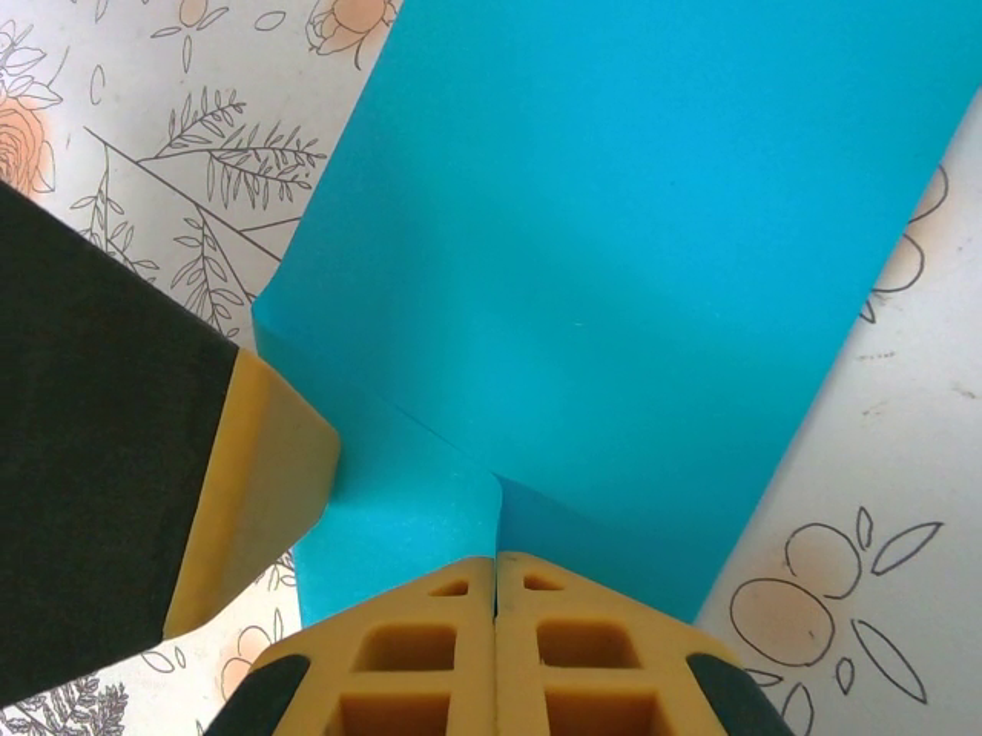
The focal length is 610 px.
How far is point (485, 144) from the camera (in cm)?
10.6
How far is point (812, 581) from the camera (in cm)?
8.1
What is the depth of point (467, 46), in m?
0.110
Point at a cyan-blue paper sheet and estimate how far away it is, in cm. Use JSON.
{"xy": [599, 233], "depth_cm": 9.6}
